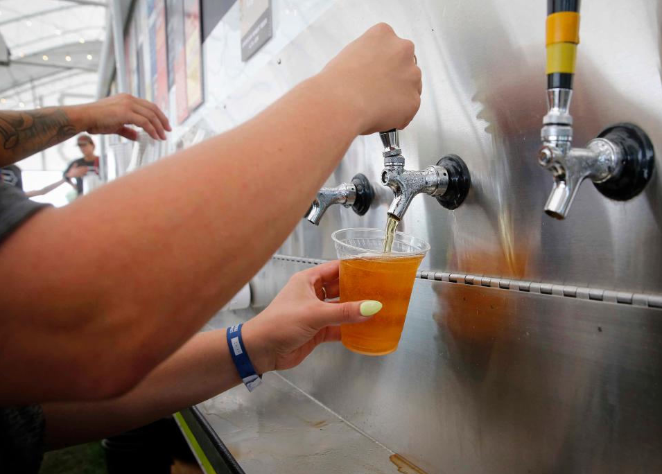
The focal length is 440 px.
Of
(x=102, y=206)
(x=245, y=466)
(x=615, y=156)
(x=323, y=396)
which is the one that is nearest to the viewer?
(x=102, y=206)

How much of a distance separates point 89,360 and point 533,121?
579 mm

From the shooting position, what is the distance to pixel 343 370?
101 cm

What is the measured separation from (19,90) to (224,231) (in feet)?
38.3

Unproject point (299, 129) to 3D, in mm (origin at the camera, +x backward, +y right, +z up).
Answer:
(-388, -27, 94)

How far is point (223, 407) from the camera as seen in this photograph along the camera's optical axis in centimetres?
105

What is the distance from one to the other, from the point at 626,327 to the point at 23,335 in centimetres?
57

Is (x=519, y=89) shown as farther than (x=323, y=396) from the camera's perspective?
No

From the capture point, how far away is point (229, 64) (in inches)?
66.9

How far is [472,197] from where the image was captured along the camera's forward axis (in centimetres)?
69

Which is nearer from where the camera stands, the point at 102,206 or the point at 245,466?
the point at 102,206

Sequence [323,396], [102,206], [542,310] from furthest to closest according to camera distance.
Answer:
[323,396], [542,310], [102,206]

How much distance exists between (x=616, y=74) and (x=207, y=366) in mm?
790

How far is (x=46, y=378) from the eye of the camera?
348 millimetres

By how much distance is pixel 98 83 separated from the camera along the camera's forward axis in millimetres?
6712

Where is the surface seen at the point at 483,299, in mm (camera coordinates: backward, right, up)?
(-658, 227, -92)

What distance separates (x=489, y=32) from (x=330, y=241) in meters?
0.59

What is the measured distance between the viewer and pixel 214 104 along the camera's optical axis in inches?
73.4

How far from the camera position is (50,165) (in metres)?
11.5

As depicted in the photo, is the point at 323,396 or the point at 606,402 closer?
the point at 606,402

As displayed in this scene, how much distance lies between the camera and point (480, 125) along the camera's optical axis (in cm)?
68

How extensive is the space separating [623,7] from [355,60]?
1.00 feet

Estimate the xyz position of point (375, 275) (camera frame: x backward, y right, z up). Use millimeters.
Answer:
(-575, 58, -50)
